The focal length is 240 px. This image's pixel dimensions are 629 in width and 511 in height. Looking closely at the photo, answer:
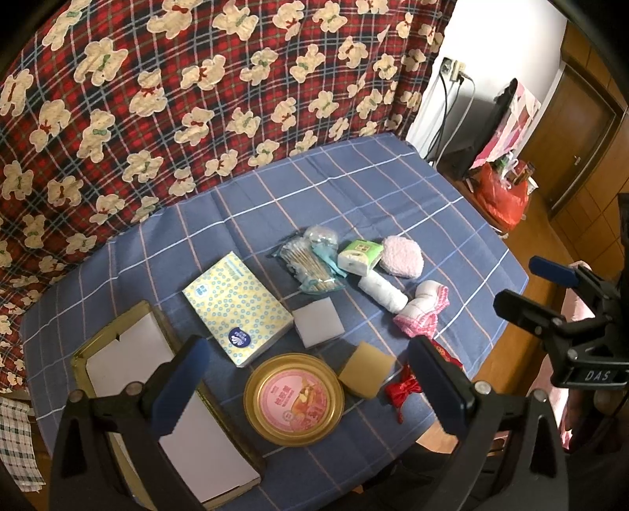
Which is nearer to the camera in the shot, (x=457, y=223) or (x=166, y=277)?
(x=166, y=277)

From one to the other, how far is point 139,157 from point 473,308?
2.121 ft

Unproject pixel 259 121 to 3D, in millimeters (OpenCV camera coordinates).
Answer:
(-95, -289, 402)

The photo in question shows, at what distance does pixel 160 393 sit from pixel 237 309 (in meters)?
0.23

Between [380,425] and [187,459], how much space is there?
0.911ft

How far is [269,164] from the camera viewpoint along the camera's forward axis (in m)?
0.50

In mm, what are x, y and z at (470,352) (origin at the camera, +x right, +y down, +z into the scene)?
(286, 148, 331)

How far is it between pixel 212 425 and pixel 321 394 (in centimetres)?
15.8

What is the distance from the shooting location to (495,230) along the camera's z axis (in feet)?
2.57

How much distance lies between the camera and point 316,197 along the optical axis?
1.524 feet

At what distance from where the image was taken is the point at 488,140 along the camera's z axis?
2.051 ft

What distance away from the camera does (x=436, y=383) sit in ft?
0.25

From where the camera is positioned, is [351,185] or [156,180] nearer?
[156,180]

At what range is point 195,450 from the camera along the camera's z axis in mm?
230

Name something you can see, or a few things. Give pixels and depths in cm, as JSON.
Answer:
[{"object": "yellow dotted tissue pack", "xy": [236, 307], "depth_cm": 28.9}, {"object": "gold rectangular tin", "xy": [117, 322], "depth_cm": 26.8}, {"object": "white sponge block", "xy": [318, 322], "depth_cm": 31.6}, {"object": "round gold tin", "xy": [293, 399], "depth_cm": 24.5}, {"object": "yellow sponge", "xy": [366, 370], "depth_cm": 27.9}]

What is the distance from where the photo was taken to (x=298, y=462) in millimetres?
245

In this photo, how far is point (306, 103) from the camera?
1.372ft

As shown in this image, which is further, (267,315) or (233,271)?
(233,271)
